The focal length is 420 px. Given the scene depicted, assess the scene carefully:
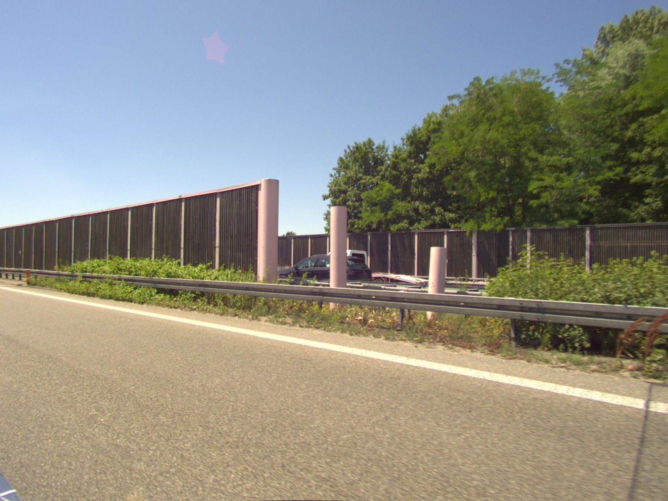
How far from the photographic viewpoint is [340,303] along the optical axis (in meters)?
8.17

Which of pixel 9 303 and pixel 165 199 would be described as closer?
pixel 9 303

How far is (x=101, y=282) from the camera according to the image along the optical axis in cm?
1476

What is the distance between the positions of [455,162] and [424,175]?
4607mm

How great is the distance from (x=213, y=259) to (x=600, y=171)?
2323 cm

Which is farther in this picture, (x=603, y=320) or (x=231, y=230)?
(x=231, y=230)

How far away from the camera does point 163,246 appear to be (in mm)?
15076

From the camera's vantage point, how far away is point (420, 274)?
12779 mm

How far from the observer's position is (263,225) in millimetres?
11559

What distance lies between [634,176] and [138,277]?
2642 centimetres

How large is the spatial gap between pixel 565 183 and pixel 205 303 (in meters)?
21.8

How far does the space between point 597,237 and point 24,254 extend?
34046mm

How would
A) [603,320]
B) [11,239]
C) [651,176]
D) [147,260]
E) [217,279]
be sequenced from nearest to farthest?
[603,320] < [217,279] < [147,260] < [651,176] < [11,239]

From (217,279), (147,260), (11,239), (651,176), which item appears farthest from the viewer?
(11,239)

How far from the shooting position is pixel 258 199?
39.2 feet

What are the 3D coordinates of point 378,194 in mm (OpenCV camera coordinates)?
(3297, -4081, 31341)

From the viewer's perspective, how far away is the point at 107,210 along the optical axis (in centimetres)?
1796

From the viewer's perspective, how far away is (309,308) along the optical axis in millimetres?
9939

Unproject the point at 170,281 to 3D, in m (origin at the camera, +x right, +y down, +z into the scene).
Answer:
(-4.70, 0.87, 11.69)

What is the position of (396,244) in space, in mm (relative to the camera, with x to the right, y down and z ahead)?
(4501, -434, 30694)

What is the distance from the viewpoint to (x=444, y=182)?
101ft

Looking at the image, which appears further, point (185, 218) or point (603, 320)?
point (185, 218)

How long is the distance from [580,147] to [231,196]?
22.4 m
